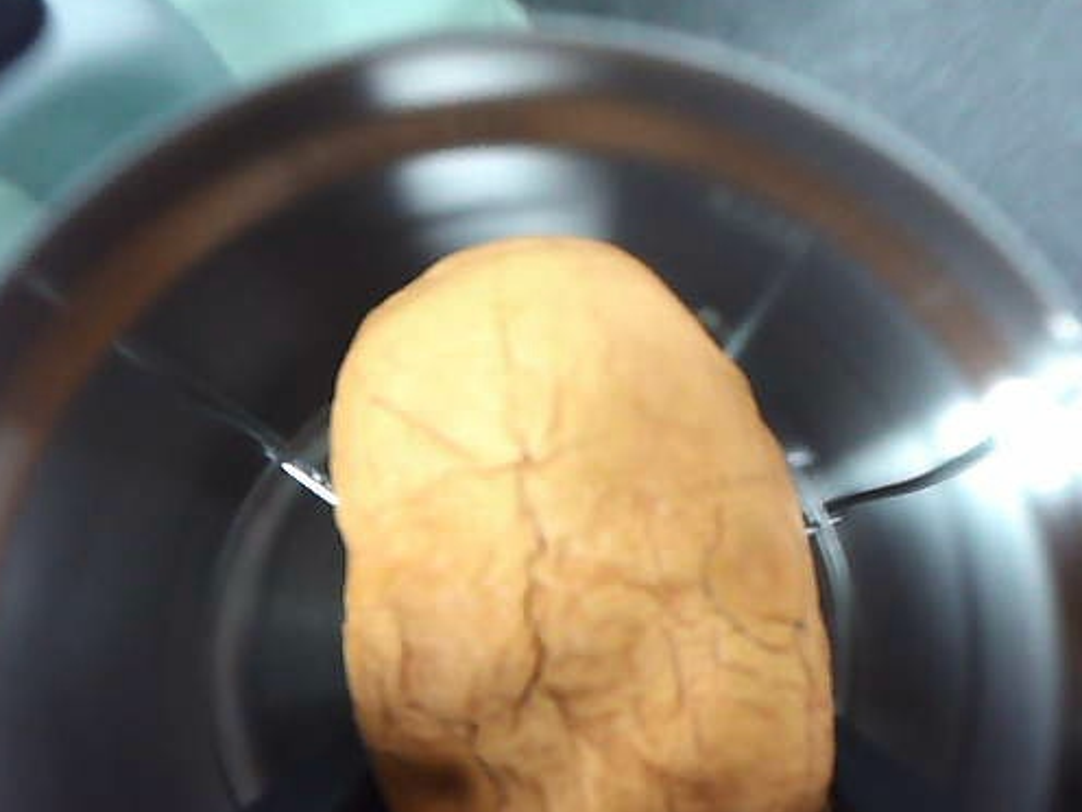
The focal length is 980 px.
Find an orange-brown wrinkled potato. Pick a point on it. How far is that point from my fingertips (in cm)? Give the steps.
Where the fingertips would meet: at (601, 730), depth ≈ 12.3 cm
Orange-brown wrinkled potato: at (587, 640), depth ≈ 9.0 cm
Forward = object depth - fingertip depth = 9.0 - 12.3 = -3.3 cm
Right of the fingertips ≈ -0.1 cm
Down from the fingertips ≈ -1.6 cm
Total distance = sqrt(forward^2 + right^2 + down^2) = sqrt((-3.3)^2 + (-0.1)^2 + (-1.6)^2) = 3.7 cm
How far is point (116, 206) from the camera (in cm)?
11.7
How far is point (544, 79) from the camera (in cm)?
12.4
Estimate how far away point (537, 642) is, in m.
0.090
